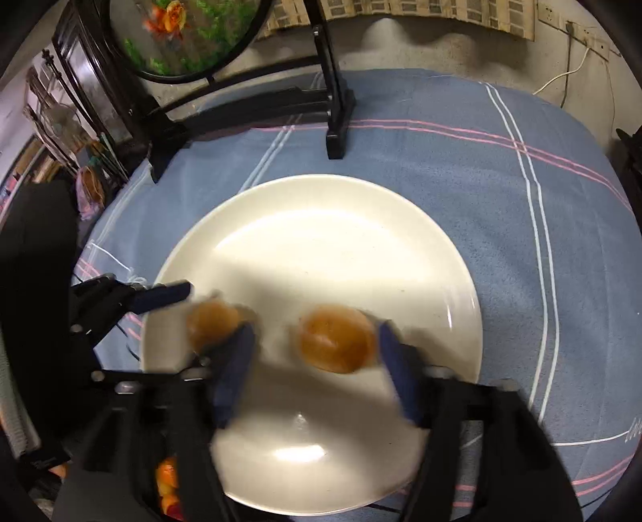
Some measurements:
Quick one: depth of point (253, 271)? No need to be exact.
8 inches.
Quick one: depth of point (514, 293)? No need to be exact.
5 inches.
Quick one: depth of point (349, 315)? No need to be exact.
6 inches.
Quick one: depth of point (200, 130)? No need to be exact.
13 inches.
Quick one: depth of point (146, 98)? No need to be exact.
11 inches.
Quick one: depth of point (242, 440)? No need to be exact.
5 inches.
